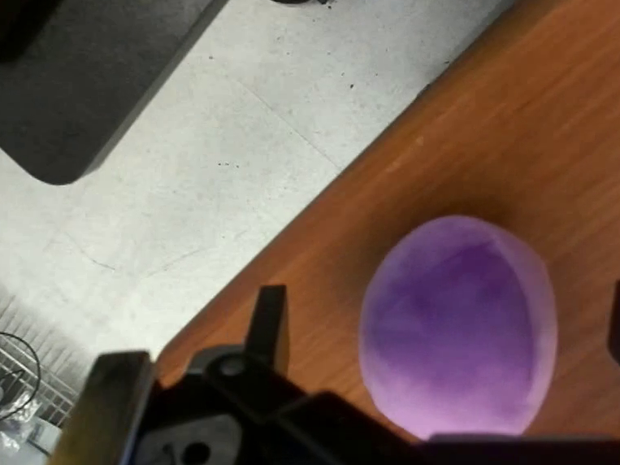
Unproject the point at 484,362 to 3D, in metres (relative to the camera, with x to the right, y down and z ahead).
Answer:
(0.044, 0.033, 0.148)

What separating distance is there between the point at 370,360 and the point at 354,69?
87.4cm

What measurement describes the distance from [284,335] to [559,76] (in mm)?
109

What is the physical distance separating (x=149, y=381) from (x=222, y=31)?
38.74 inches

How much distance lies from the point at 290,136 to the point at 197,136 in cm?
17.6

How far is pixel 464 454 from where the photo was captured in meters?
0.090

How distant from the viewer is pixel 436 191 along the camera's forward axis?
7.49 inches

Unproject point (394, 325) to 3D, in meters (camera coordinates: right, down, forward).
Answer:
(0.022, 0.025, 0.155)

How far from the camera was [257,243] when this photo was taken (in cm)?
115.6

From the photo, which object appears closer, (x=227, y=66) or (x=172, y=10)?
(x=172, y=10)

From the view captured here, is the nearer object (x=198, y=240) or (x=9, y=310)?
(x=198, y=240)

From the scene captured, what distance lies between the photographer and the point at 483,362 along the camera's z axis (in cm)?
14.8

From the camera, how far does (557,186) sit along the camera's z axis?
0.181 meters

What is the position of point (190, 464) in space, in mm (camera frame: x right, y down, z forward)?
(-22, 44, 113)

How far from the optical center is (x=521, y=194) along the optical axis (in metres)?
0.185

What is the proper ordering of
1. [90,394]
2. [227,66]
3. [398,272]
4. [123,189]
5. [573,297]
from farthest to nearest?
[123,189] → [227,66] → [573,297] → [398,272] → [90,394]

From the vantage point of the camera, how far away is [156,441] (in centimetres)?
10.4

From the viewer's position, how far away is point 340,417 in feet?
0.302

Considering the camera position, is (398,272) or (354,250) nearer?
(398,272)

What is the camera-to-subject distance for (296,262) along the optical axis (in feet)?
0.695

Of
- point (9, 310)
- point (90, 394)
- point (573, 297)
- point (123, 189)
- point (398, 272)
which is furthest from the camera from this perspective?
point (9, 310)

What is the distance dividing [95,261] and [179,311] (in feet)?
0.655

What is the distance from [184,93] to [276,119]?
17.3 cm
